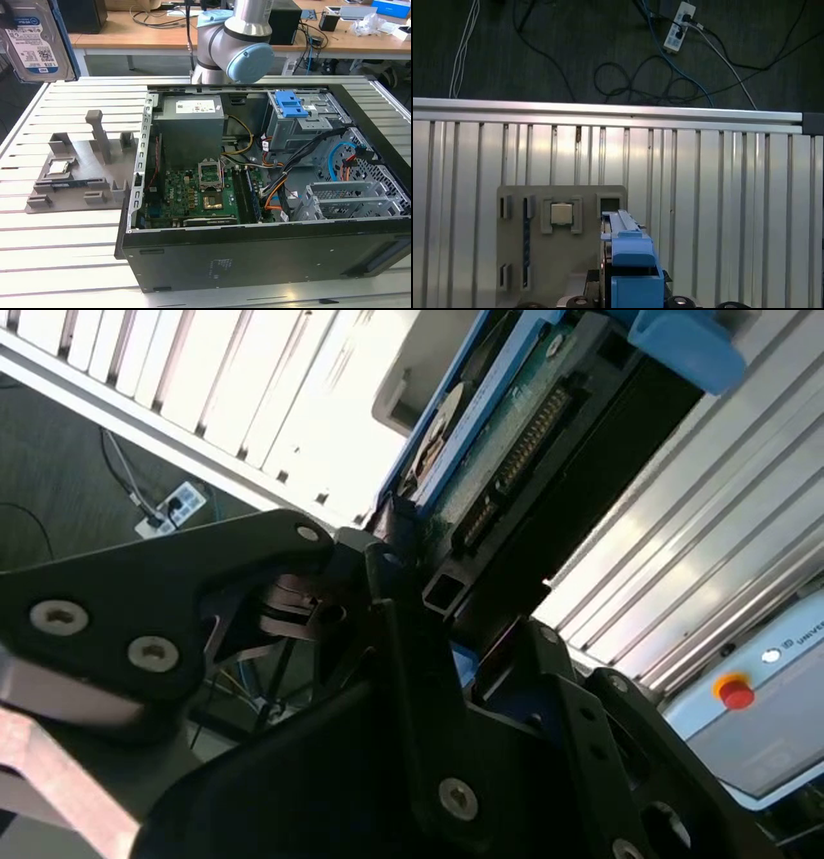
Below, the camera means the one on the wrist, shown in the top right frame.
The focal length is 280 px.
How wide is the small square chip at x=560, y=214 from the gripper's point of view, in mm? Somewhere near 33 millimetres.
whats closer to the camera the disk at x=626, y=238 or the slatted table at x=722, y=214 It's the disk.
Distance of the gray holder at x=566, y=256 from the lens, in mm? That's 450 millimetres.
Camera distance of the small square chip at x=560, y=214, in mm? It's roughly 439 millimetres from the lens.
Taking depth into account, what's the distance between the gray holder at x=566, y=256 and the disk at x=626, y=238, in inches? About 13.6 inches, straight-line.
